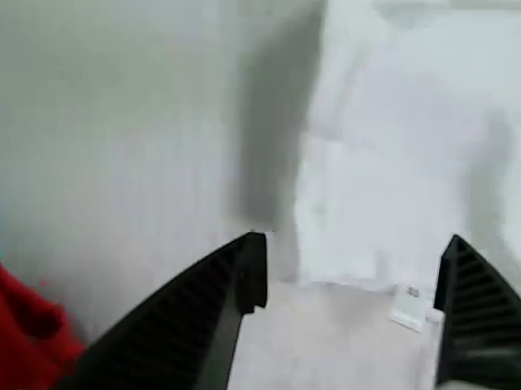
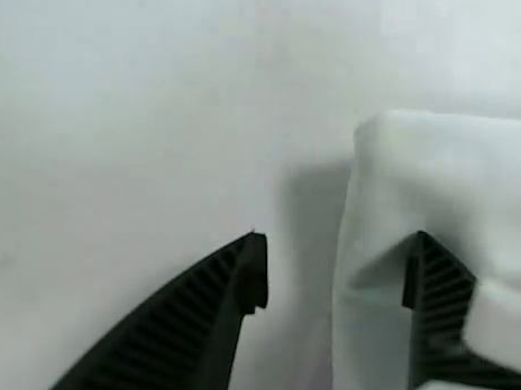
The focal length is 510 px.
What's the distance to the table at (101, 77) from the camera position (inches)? About 5.7 inches from the camera.
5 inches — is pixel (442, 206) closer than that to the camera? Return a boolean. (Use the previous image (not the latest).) false
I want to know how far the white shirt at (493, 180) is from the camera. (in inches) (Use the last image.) Estimated at 5.4 inches.
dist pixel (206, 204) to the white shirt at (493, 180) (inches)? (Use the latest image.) They're about 3.2 inches apart.
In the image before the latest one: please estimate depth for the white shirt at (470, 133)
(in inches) 8.0 inches.
